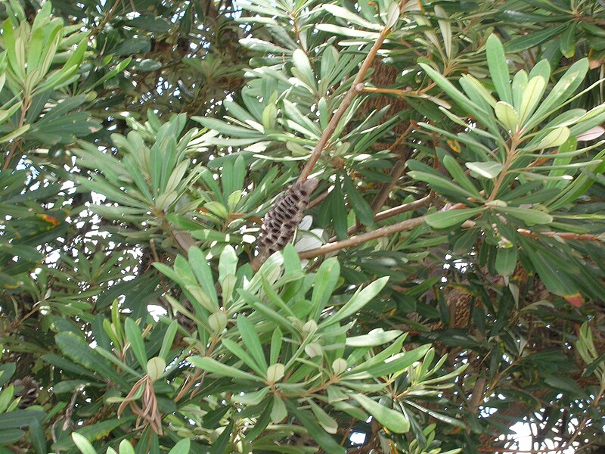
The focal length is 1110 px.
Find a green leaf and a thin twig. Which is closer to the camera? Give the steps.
Green leaf: at (221, 368), depth: about 108.9 cm
Thin twig: at (373, 234), depth: about 130.5 cm
Comparison: 108.9 < 130.5
Closer to the camera: green leaf
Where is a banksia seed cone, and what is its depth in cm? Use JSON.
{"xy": [284, 219], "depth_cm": 129.3}
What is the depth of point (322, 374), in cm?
116.2
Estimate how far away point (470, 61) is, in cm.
139.7
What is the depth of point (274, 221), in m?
1.30
